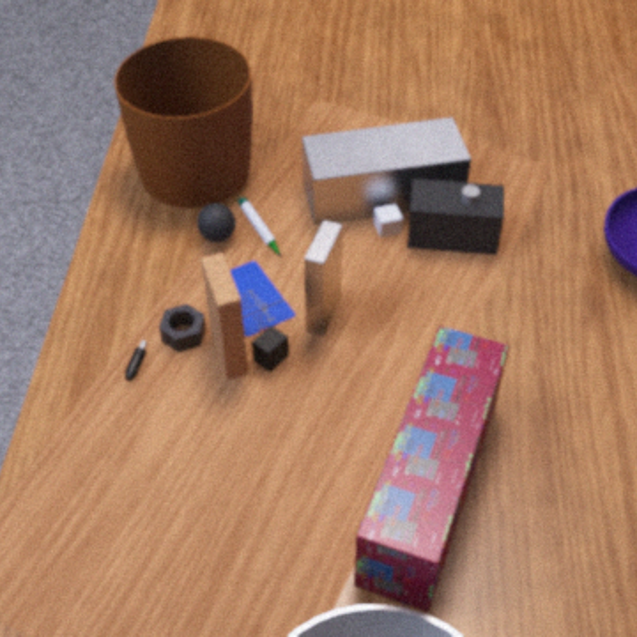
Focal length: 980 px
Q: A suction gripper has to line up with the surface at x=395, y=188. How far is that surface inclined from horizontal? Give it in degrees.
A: Approx. 90 degrees
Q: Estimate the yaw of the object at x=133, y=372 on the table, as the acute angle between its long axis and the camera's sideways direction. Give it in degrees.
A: Approx. 77 degrees
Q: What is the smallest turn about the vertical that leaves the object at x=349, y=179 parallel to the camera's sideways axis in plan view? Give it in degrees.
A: Approx. 11 degrees
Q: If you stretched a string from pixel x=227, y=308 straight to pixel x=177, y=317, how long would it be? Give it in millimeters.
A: Approx. 120 mm
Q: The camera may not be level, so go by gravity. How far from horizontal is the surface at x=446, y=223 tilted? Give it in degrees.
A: Approx. 90 degrees
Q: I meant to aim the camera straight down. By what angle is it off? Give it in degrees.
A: Approx. 41 degrees
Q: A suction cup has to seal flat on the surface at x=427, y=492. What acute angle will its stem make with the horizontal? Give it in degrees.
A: Approx. 90 degrees
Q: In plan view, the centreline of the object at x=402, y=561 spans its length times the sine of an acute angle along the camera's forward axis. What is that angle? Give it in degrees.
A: Approx. 69 degrees
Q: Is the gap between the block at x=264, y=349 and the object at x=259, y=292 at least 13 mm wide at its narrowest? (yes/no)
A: Yes
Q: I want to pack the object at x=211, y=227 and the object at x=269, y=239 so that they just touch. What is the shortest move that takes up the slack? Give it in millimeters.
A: Approx. 20 mm
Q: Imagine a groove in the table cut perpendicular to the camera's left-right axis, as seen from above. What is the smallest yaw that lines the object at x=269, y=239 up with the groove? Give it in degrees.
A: Approx. 27 degrees
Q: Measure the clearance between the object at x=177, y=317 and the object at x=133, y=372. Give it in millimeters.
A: Approx. 14 mm
